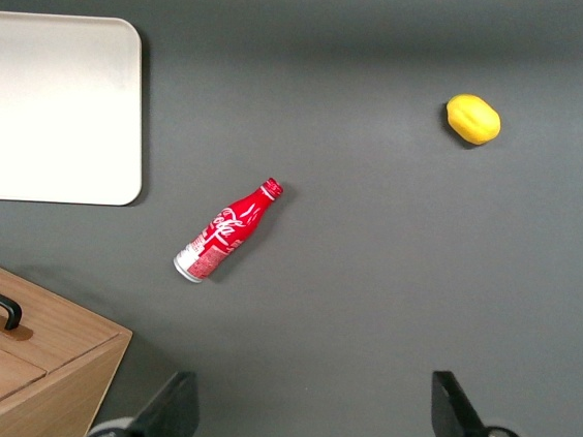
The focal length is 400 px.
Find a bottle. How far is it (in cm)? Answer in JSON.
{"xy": [235, 223], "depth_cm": 55.0}
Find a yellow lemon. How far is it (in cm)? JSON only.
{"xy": [473, 118], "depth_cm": 55.1}
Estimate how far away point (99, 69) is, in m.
0.579
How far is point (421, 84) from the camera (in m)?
0.585
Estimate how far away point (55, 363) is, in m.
0.487
